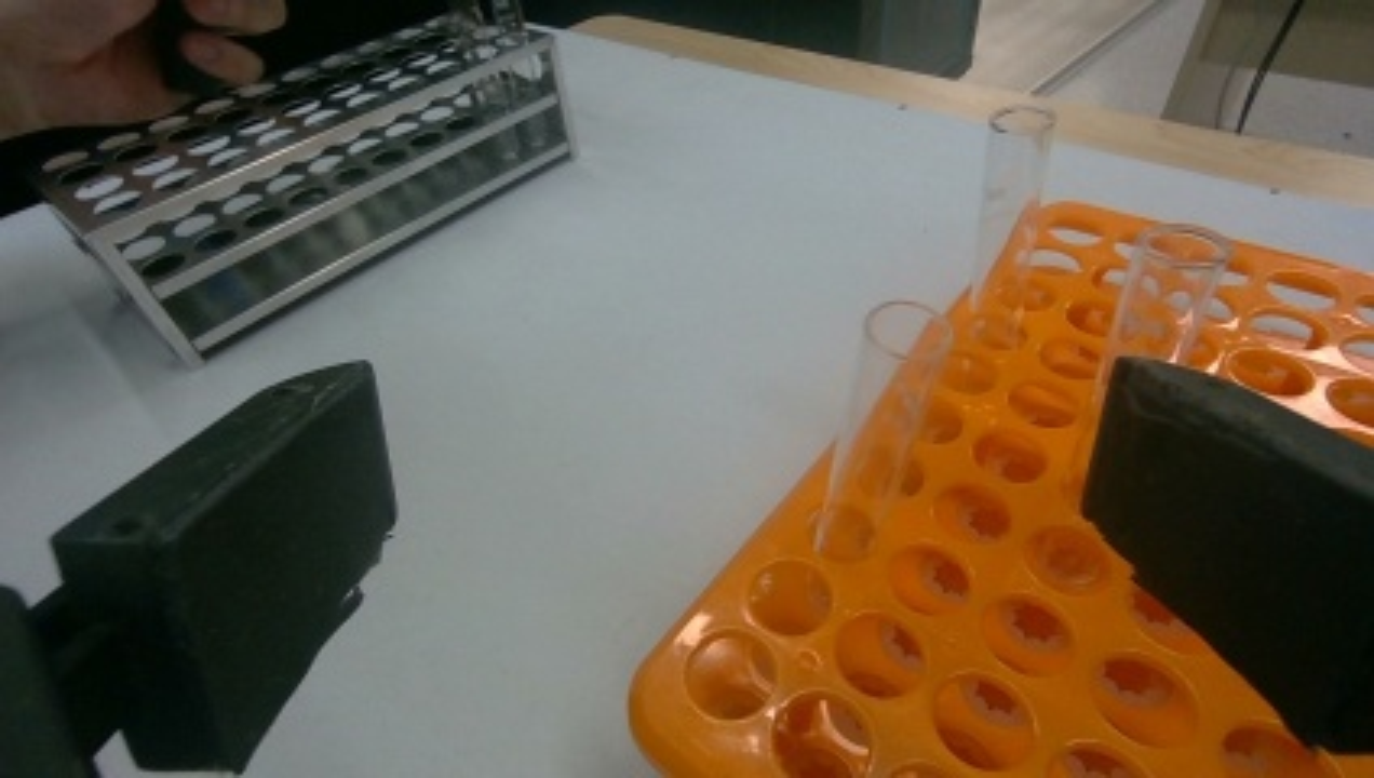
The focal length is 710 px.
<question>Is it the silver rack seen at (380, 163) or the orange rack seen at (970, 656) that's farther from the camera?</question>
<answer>My answer is the silver rack.</answer>
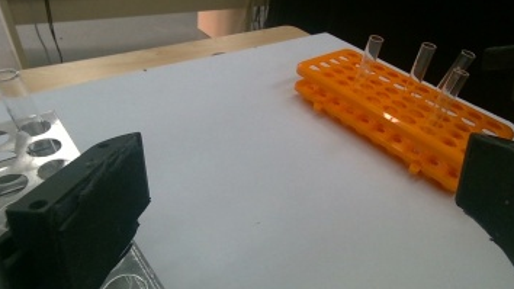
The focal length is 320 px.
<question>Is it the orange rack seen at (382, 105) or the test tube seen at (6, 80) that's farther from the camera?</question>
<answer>My answer is the orange rack.</answer>
